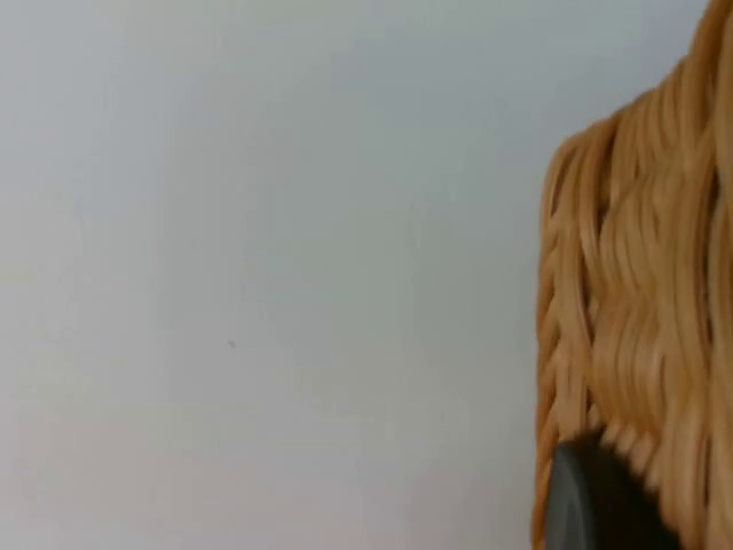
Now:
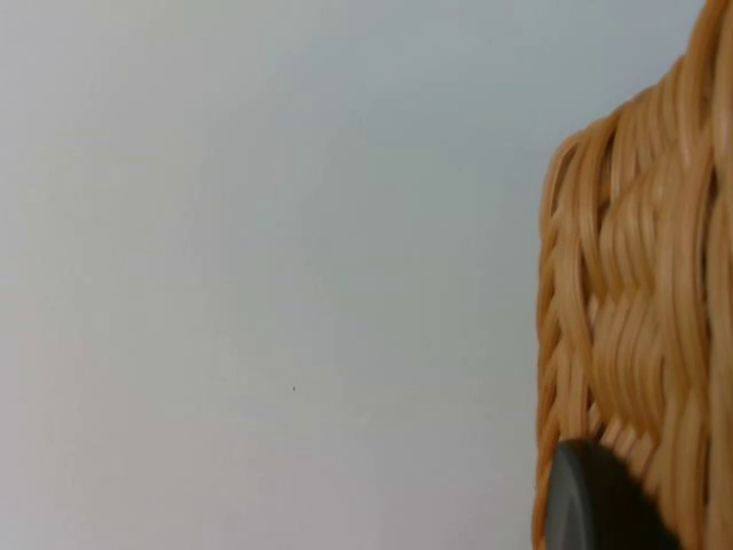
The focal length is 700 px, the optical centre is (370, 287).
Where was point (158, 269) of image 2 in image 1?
[47, 223]
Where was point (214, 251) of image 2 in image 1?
[120, 186]
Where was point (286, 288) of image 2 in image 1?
[228, 219]
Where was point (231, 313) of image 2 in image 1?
[158, 264]
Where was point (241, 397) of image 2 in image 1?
[190, 369]
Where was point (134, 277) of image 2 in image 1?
[16, 239]
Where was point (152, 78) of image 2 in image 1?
out of view
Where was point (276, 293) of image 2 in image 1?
[215, 229]
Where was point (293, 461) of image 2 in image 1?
[274, 437]
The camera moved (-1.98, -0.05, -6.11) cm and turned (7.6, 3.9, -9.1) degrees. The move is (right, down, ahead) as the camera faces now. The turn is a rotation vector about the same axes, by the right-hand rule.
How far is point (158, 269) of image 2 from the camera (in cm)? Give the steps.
Match in image 1: (47, 223)
Lens distortion: small
Without the rotation = (47, 223) rotated by (-7.6, -3.9, 9.1) degrees = (-2, 260)
Parallax in x = -2 - 158 = -160 px
Pixels from centre = -2 - 370 = -372 px
Depth = (focal length * move right - pixels from centre * move ahead) / parallax = (700 * (-1.98) - (-372) * (-6.11)) / (-160) = (-1386 - 2272.92) / (-160) = -3658.92 / (-160) = 22.9 cm
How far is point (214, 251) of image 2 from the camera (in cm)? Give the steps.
Match in image 1: (120, 186)
Lens distortion: small
Without the rotation = (120, 186) rotated by (-7.6, -3.9, 9.1) degrees = (81, 235)
Parallax in x = 81 - 214 = -133 px
Pixels from centre = 81 - 370 = -289 px
Depth = (focal length * move right - pixels from centre * move ahead) / parallax = (700 * (-1.98) - (-289) * (-6.11)) / (-133) = (-1386 - 1765.79) / (-133) = -3151.79 / (-133) = 23.7 cm
